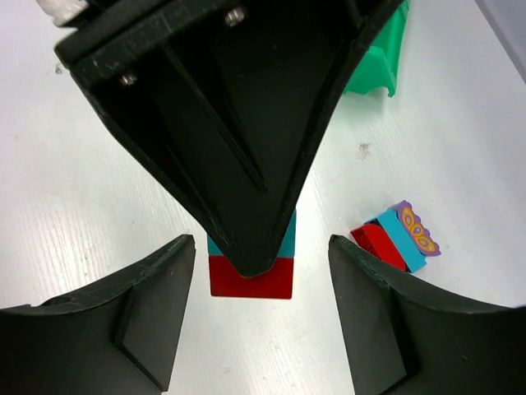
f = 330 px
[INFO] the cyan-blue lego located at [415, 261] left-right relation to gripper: Right.
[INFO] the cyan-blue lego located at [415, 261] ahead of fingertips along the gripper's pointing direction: 0.075 m.
